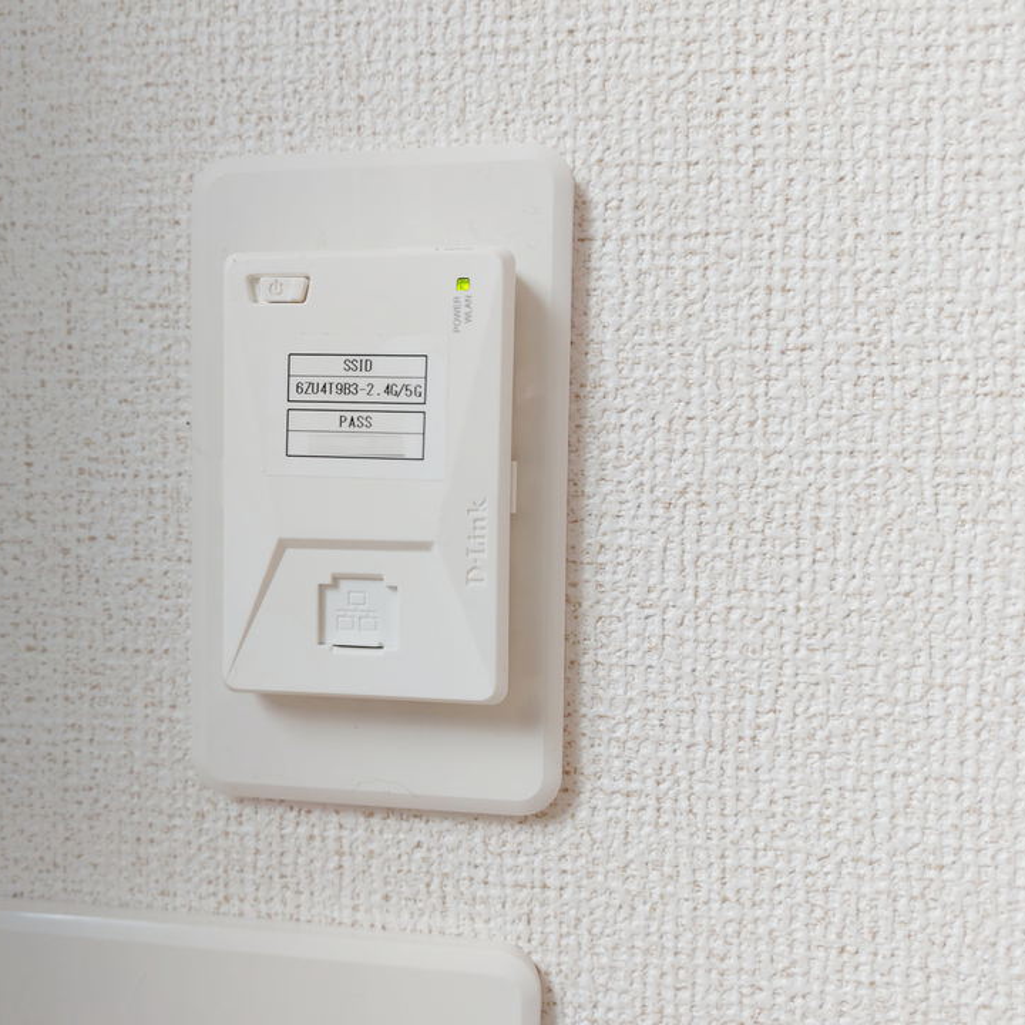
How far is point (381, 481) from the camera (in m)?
0.159
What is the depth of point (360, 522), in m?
0.159
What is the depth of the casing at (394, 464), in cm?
16.6
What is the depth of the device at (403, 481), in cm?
16.6
